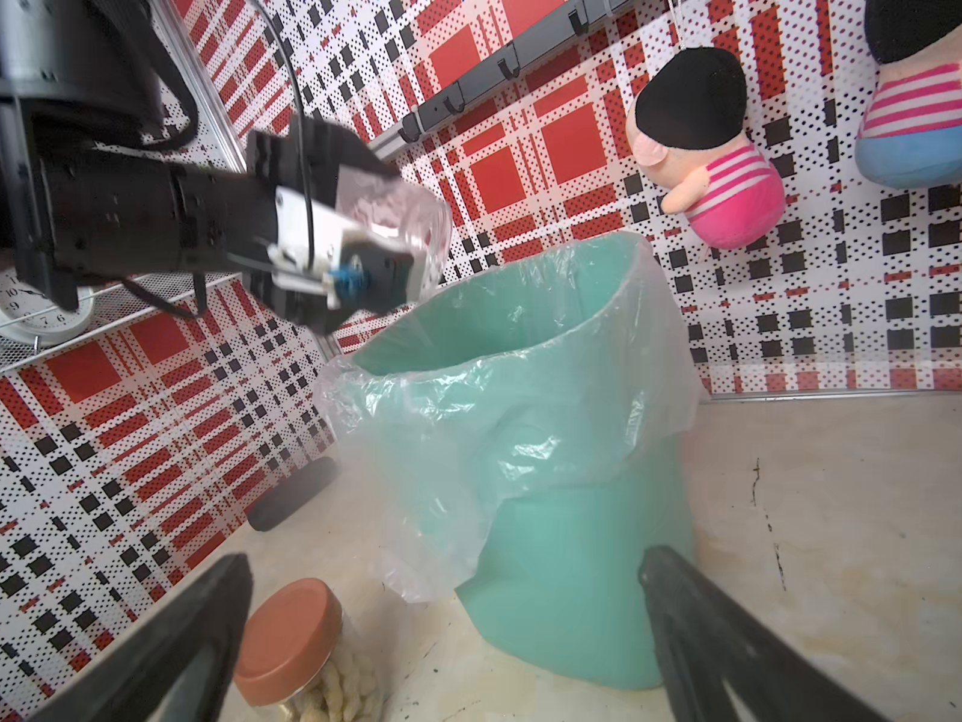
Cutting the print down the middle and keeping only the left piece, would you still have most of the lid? yes
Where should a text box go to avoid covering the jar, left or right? right
